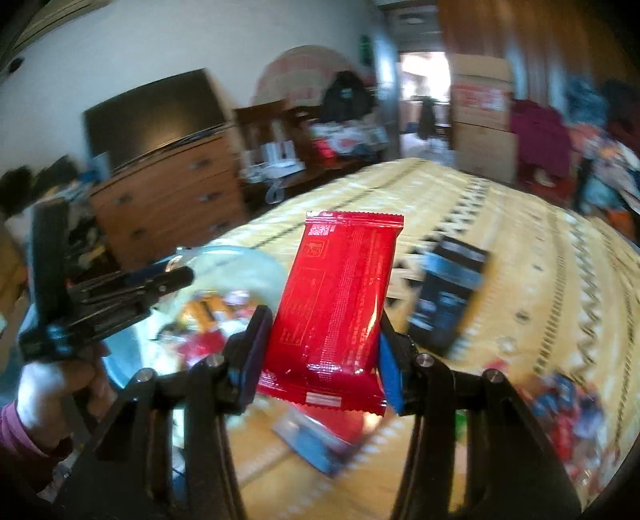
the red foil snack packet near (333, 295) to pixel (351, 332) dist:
0.019 m
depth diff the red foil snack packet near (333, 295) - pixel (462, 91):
-1.012 m
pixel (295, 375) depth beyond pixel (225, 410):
0.035 m
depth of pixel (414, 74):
2.723 m
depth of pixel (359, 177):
1.024 m
